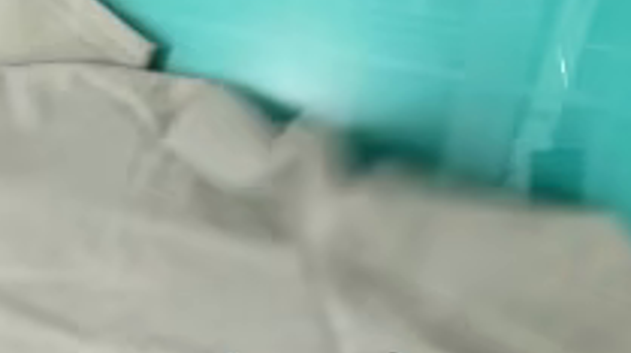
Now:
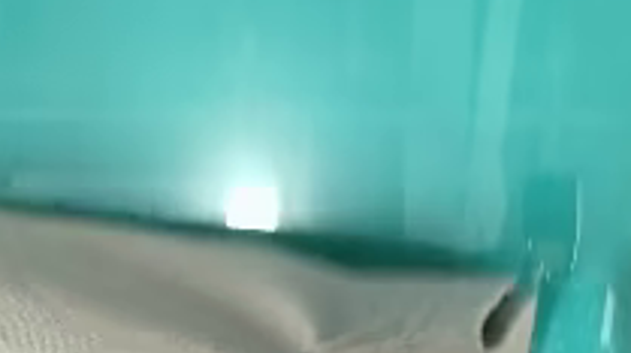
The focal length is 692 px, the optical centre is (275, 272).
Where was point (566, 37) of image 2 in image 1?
out of view
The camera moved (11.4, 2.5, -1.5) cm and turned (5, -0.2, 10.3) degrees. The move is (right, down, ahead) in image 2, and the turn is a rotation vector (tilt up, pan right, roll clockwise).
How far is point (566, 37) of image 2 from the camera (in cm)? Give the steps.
Match in image 1: out of view, so can't triangulate
Depth by eye ≈ 25.5 cm
